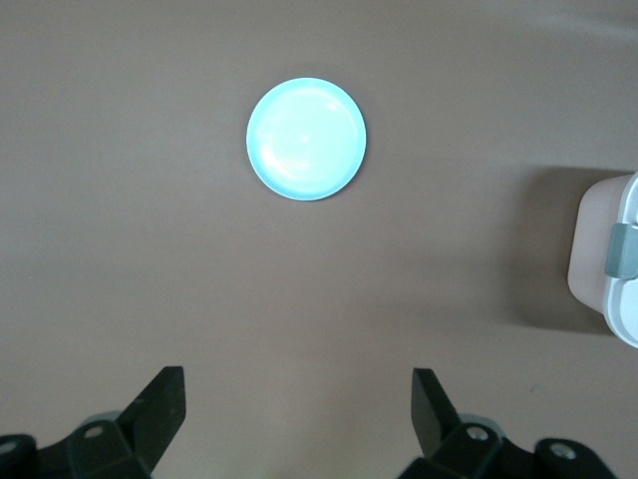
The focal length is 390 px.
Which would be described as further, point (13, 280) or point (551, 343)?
point (13, 280)

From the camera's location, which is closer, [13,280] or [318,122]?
[318,122]

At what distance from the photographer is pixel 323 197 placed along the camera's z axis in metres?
0.607

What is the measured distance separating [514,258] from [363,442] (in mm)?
402

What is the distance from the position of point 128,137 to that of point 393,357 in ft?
1.871

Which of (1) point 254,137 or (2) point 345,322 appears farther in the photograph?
(2) point 345,322

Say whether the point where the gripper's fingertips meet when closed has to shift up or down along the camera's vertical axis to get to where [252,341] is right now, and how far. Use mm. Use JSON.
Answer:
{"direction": "down", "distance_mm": 105}

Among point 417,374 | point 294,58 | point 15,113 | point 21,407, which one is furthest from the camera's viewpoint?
point 21,407

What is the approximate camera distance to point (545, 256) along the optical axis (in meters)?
0.609

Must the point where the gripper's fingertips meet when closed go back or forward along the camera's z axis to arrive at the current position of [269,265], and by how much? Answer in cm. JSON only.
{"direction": "forward", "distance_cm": 47.7}

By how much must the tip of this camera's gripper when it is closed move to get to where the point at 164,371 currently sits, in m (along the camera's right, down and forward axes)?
(-0.053, -0.011, -0.009)

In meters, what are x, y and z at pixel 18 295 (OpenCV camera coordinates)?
(-0.537, 0.092, 0.677)

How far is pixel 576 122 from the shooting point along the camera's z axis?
0.582 metres

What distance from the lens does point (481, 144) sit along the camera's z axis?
59.5 centimetres

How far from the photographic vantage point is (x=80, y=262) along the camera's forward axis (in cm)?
66.2

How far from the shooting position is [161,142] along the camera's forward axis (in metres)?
0.628

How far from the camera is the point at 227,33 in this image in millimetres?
601

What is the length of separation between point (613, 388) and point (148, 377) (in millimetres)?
787

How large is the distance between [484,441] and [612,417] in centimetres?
72.6

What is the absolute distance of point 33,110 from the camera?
63.6 centimetres

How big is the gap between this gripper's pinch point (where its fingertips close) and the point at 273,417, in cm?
56.8

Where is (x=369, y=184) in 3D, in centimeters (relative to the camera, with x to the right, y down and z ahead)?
(7.5, -9.5, 61.4)

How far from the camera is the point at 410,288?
2.067ft

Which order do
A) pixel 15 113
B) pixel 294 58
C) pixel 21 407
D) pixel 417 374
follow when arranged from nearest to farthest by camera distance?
pixel 417 374
pixel 294 58
pixel 15 113
pixel 21 407

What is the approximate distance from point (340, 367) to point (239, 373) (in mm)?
175

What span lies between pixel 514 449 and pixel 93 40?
76.5 centimetres

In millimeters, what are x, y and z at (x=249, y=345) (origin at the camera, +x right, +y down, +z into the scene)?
(-124, 174, 660)
